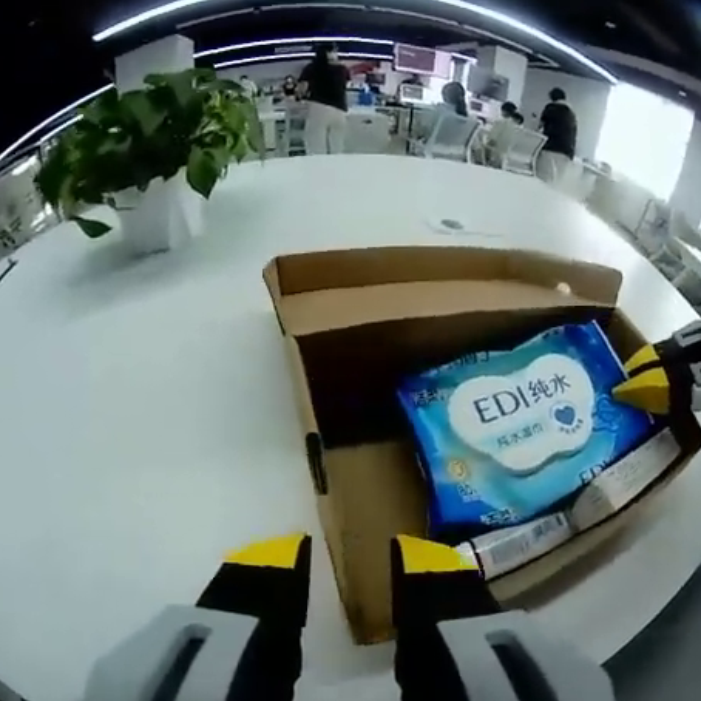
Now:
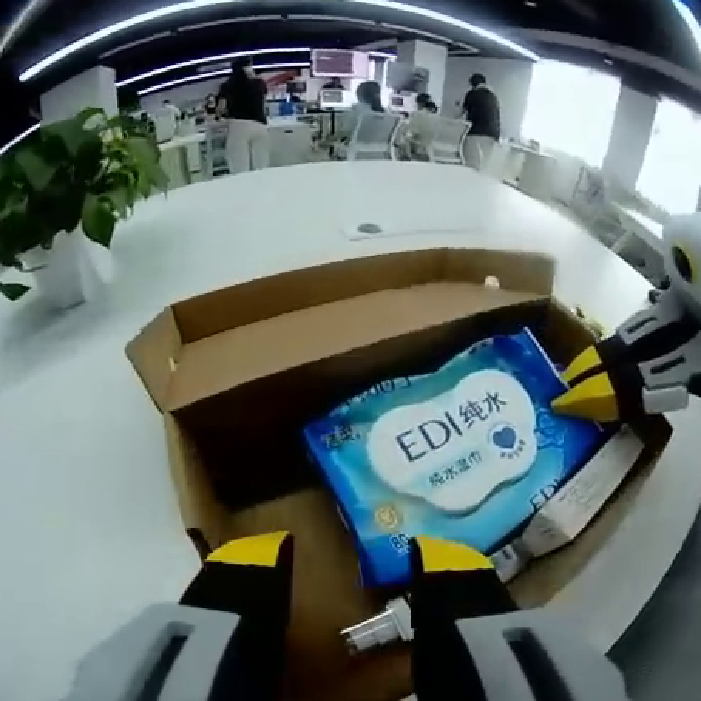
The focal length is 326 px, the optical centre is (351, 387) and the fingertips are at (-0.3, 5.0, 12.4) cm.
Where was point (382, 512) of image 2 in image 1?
[455, 464]
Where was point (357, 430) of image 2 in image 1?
[442, 392]
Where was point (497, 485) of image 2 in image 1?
[554, 455]
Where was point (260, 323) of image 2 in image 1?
[357, 288]
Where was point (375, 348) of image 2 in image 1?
[463, 319]
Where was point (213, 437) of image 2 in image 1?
[321, 375]
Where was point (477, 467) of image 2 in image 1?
[539, 436]
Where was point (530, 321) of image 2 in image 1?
[597, 318]
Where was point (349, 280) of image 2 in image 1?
[440, 264]
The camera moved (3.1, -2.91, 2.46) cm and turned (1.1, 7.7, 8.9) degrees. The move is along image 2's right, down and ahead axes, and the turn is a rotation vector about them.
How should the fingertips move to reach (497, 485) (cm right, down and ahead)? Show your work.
Same point in image 1: (554, 455)
Lens distortion: too large to triangulate
Depth by eye: about 16.1 cm
Right of the camera: about 8.0 cm
Down from the camera: about 5.4 cm
Offset = (right, down, depth) - fingertips = (8.0, 5.4, 16.1) - (-0.3, 5.0, 12.4) = (8.3, 0.4, 3.7) cm
Between the fingers? no
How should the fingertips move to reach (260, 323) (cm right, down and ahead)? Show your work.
Same point in image 1: (357, 288)
Lens distortion: too large to triangulate
Depth by eye: about 27.6 cm
Right of the camera: about -8.1 cm
Down from the camera: about -5.7 cm
Offset = (right, down, depth) - fingertips = (-8.1, -5.7, 27.6) - (-0.3, 5.0, 12.4) = (-7.8, -10.7, 15.2) cm
Between the fingers? no
